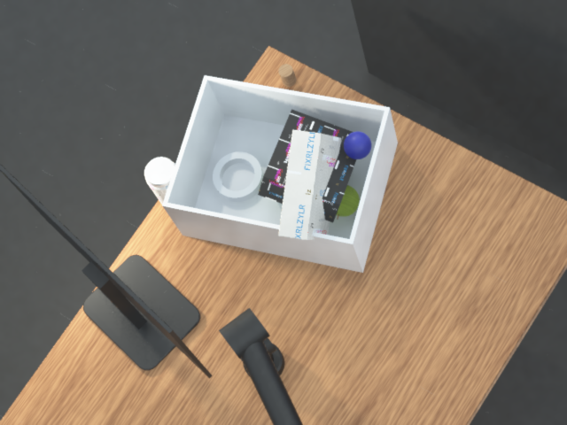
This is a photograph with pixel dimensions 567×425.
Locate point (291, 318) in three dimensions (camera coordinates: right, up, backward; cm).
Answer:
(1.5, -21.7, -270.2)

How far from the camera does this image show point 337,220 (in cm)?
276.0

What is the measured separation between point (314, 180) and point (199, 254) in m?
0.382

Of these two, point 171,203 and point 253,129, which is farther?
point 253,129

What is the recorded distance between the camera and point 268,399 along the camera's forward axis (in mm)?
2298

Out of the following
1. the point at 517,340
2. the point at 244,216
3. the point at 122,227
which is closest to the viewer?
the point at 517,340

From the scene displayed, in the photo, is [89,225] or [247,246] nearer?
[247,246]

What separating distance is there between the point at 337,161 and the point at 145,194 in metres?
1.035

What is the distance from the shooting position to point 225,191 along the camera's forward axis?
280.4cm

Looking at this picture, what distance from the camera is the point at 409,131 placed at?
2.811m

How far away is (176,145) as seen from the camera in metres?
3.621

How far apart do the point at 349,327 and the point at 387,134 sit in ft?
1.314

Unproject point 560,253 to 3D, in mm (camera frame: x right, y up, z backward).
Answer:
(558, -83, -2653)

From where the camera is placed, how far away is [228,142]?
2.874m

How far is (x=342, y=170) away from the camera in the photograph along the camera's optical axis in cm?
265.8

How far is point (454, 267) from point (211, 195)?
548 millimetres

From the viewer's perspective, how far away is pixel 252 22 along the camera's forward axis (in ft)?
12.220
